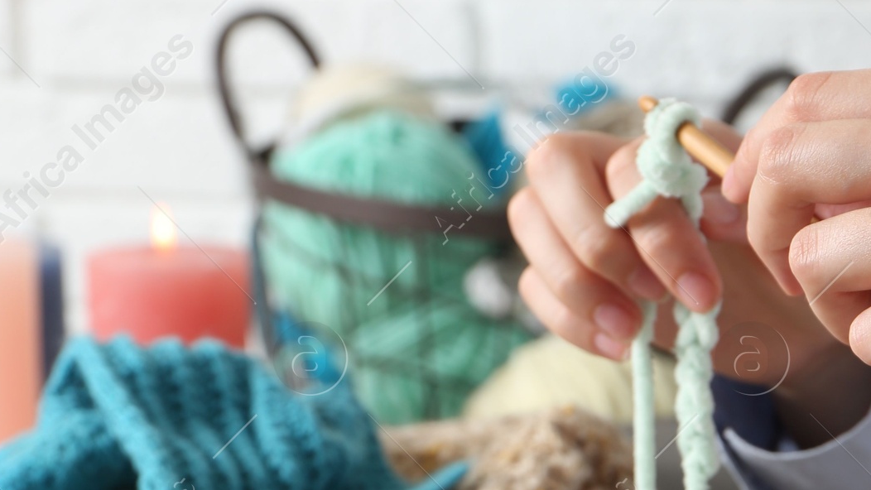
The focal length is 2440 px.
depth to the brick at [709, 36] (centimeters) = 119.3
